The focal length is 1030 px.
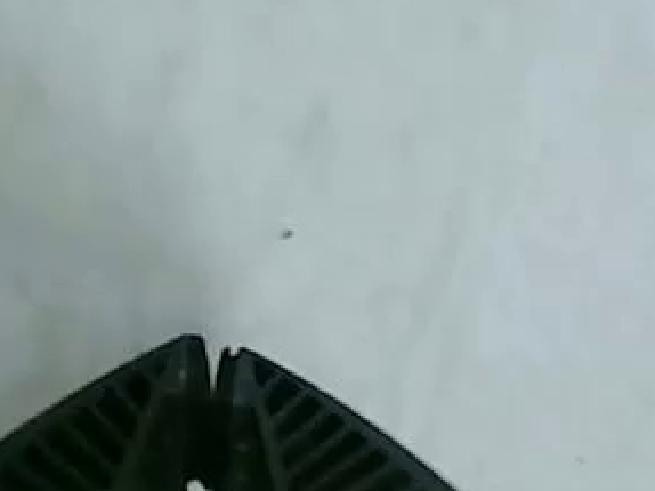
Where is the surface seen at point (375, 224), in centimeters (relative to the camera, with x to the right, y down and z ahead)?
(0.7, -0.3, 15.8)

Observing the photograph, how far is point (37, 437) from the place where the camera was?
106 millimetres

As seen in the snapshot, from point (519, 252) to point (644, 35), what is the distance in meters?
0.040

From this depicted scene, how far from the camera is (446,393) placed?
0.549 ft

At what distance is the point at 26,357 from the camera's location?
14.4 cm

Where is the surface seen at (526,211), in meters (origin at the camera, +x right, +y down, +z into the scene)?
(0.032, -0.006, 0.167)

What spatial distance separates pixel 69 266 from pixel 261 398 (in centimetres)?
4.2

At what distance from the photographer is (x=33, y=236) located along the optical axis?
0.462 feet

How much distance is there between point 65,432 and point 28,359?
0.129 feet

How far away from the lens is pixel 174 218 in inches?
5.79

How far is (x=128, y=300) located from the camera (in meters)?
0.147

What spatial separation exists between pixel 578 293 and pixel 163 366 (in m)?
0.079

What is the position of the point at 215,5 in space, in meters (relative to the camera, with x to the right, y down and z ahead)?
(-0.016, -0.034, 0.144)

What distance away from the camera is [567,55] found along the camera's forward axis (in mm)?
164

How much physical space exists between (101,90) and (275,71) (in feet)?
0.083

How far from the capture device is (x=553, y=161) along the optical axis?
16.7 centimetres

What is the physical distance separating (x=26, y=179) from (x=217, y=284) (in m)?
0.032

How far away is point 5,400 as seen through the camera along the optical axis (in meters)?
0.144
